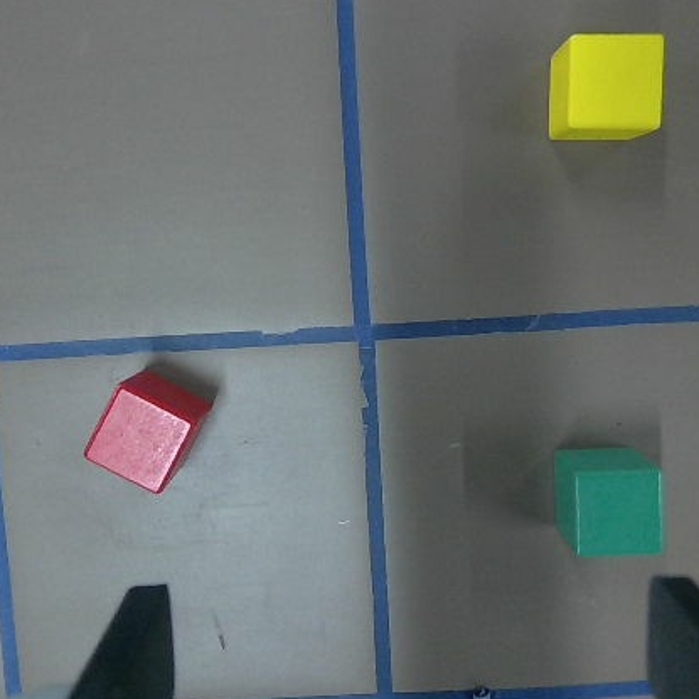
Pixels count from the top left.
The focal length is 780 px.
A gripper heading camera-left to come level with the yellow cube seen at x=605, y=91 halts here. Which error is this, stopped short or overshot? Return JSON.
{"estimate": "overshot"}
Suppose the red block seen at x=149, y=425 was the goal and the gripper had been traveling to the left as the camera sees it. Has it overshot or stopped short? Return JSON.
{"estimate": "stopped short"}
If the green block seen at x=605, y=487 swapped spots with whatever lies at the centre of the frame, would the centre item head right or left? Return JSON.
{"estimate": "right"}
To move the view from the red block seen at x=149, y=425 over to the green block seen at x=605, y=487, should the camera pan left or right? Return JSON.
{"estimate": "right"}
